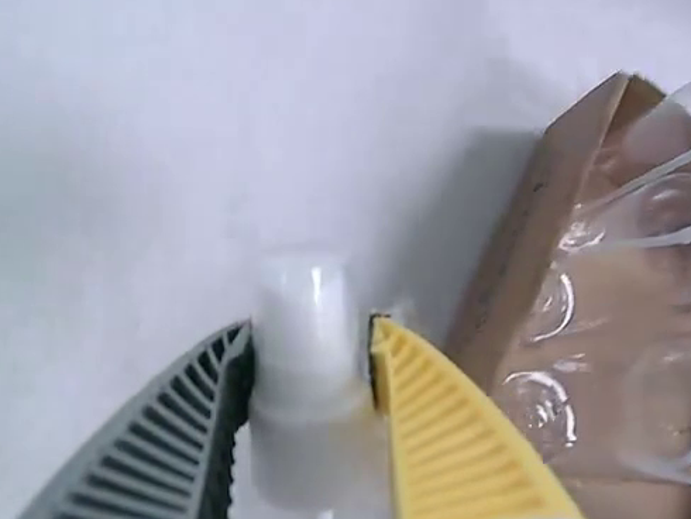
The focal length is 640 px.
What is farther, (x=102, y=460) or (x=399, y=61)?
(x=399, y=61)

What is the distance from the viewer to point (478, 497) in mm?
89

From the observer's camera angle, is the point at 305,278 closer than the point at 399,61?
Yes

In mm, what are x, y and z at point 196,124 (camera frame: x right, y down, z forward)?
(-60, -54, 254)

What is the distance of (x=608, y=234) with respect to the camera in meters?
0.29

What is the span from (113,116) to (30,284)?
7.2 cm

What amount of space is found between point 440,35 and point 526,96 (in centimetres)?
4.9

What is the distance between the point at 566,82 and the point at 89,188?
0.729ft

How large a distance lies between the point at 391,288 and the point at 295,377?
0.14 meters

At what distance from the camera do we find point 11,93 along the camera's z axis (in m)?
0.24

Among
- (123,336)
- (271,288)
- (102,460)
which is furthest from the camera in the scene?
(123,336)

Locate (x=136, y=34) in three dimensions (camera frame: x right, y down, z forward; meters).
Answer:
(-0.086, -0.092, 0.258)

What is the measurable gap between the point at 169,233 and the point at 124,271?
2.2 cm

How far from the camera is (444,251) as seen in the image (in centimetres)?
26.6

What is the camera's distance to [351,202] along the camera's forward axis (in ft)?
0.86

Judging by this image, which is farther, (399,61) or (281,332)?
(399,61)

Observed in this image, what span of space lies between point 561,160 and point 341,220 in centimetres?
9.0

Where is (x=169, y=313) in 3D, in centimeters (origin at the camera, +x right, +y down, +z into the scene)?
(-6.4, 2.0, 23.1)

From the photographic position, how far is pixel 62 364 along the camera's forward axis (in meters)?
0.22

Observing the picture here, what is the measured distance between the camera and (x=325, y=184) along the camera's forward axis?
0.858 feet

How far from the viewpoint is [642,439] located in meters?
0.27

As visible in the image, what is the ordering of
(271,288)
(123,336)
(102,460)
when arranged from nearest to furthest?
(102,460)
(271,288)
(123,336)

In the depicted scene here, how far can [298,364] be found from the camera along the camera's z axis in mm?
122
